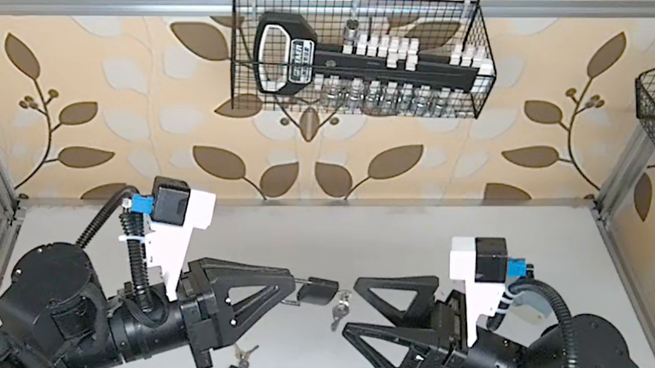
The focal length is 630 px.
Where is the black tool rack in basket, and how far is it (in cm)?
(362, 68), 86.5 cm
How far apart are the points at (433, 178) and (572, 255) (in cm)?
29.0
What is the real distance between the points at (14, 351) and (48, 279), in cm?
9.3
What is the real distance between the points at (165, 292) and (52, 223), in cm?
81.0
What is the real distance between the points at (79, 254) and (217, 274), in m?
0.11
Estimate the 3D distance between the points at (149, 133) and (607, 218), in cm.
91.7
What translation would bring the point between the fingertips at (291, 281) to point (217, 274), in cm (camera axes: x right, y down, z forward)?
-6.2, -0.6, -3.6
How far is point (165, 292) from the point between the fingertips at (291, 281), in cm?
11.4
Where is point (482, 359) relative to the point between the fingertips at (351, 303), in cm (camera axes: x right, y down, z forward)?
11.2, 4.7, -3.1
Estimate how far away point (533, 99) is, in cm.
108.7
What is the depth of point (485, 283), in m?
0.53
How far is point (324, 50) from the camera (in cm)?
85.1
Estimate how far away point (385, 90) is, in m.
0.89
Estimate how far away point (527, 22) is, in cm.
98.0
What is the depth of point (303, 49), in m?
0.85
